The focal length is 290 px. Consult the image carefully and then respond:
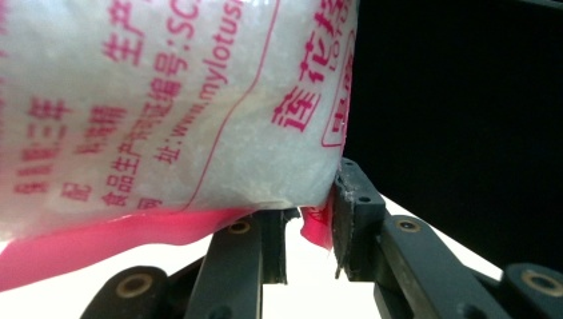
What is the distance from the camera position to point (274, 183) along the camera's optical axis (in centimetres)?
7.0

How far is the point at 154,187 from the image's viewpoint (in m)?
0.061

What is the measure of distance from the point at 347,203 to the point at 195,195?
0.038 metres

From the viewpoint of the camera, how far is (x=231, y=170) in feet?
0.211

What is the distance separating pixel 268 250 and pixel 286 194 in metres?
0.017

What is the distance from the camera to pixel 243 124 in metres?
0.061

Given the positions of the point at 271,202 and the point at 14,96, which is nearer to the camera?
the point at 14,96

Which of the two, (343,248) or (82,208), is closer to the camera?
(82,208)

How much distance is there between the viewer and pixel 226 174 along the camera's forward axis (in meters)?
0.064

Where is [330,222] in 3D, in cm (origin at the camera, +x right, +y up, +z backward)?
(1.5, -2.0, -9.1)

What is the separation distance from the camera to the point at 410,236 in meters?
0.067

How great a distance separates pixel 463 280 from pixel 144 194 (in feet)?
0.213

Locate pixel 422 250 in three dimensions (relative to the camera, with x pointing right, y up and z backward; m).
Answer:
(0.030, -0.020, -0.062)

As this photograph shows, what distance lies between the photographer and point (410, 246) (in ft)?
0.208

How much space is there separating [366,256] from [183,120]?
58 millimetres

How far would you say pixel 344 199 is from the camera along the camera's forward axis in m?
0.078

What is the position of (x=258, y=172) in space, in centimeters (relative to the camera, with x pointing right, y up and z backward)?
(-0.5, -0.3, -6.7)

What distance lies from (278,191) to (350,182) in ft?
0.082

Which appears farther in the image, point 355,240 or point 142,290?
point 355,240

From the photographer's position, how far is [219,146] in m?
0.061
